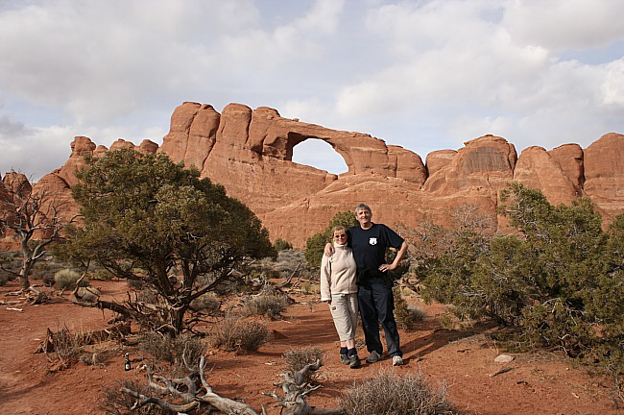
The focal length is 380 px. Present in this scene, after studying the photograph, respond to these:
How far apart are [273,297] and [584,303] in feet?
27.0

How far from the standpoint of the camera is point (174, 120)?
211 ft

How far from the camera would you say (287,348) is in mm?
6781

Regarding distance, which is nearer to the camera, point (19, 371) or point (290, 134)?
point (19, 371)

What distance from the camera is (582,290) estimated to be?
13.9ft

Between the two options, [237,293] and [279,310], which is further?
[237,293]

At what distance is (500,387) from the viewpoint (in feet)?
14.0

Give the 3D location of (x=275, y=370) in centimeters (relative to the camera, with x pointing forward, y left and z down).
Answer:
(524, 51, 223)

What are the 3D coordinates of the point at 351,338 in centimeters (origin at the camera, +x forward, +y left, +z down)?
(519, -54, 178)

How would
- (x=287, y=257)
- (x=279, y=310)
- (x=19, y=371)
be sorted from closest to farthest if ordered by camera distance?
(x=19, y=371), (x=279, y=310), (x=287, y=257)

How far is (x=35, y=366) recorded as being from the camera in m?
5.68

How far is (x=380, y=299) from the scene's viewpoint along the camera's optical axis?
525cm

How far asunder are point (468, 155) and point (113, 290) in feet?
169

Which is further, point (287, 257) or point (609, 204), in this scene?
point (609, 204)

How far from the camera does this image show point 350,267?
17.2 ft

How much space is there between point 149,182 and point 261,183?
54913mm

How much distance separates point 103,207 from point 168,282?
5.69 feet

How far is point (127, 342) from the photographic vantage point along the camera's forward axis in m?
6.57

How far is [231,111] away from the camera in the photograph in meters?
63.2

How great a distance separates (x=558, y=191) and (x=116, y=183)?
57.0m

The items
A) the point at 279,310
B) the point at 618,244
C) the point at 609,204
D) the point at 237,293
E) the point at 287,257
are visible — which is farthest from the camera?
the point at 609,204

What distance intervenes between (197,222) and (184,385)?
2.49 meters

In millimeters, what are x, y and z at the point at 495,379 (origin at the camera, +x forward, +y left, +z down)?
(4516, -2171, 2035)
